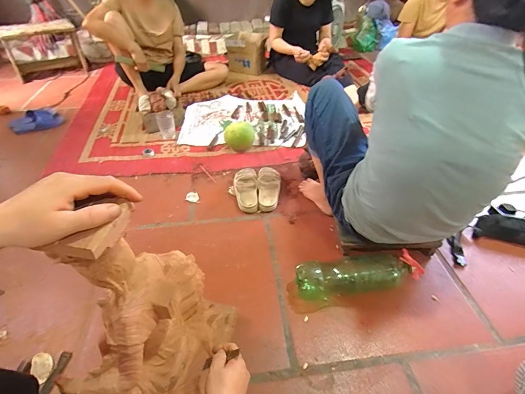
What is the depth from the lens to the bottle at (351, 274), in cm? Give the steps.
Edges: (295, 283), (420, 266)
Actual size across the view ≈ 35.0 cm
Apparent size = sqrt((420 - 295)^2 + (283 - 266)^2) = 126 px
Focal length ≈ 300 px
Depth = focal length * actual size / apparent size = 300 * 35.0 / 126 = 83.3 cm
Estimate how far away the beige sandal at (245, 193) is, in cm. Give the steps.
Edges: (244, 168), (245, 213)
Actual size across the view ≈ 17.1 cm
Apparent size = sqrt((245 - 244)^2 + (213 - 168)^2) = 45 px
Depth = focal length * actual size / apparent size = 300 * 17.1 / 45 = 114.0 cm
